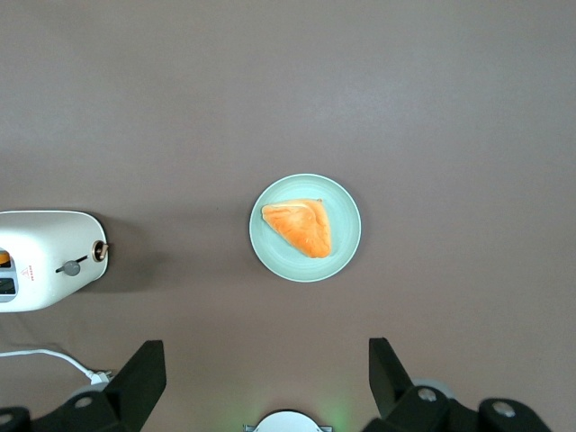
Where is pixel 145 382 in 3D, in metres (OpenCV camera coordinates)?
(-0.051, 0.058, 0.120)

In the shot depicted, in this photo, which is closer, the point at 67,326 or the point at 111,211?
the point at 111,211

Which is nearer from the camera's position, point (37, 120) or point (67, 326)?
point (37, 120)

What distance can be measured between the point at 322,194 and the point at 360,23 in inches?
11.67

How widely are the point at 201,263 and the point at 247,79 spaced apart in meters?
0.347

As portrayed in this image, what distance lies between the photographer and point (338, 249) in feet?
2.110

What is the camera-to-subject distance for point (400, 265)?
0.658 m

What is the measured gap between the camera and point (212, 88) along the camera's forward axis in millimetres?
606

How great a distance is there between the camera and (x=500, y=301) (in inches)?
26.30

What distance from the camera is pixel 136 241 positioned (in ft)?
2.164

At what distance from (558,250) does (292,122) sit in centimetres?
55.3

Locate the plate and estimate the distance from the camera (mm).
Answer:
(281, 256), 648 mm

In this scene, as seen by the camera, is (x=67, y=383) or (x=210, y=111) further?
(x=67, y=383)

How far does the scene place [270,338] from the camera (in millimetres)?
691

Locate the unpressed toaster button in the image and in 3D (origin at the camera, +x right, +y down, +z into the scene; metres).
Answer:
[71, 268], at (-0.336, 0.079, 0.524)

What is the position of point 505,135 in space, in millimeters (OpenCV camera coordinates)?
(378, -144, 610)

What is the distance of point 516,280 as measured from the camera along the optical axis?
2.163 ft

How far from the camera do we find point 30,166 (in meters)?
0.637

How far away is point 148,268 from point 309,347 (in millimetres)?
352
